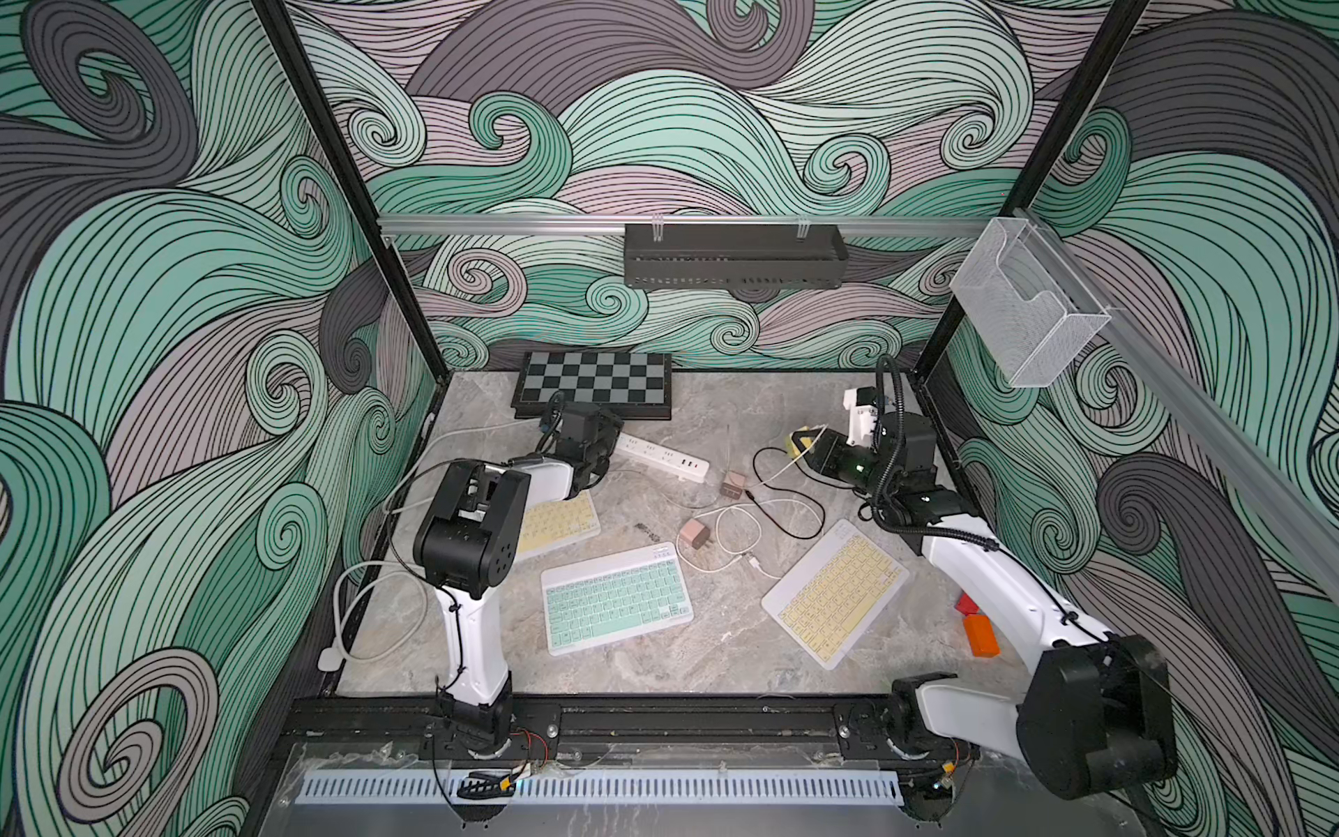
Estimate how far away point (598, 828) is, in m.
0.678
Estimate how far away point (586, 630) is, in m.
0.849
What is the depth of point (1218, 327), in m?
0.621
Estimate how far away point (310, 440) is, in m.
0.821
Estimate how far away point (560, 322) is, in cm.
119.1
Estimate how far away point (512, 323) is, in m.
1.153
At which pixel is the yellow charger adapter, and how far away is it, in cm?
(792, 452), 82.5 cm
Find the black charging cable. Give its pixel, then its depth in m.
(766, 448), 1.086 m
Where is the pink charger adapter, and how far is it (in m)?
(694, 533), 0.943 m
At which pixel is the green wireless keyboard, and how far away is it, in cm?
(605, 599), 88.0 cm
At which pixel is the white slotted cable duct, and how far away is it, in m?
(369, 787), 0.712 m
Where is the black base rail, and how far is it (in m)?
(580, 727), 0.765 m
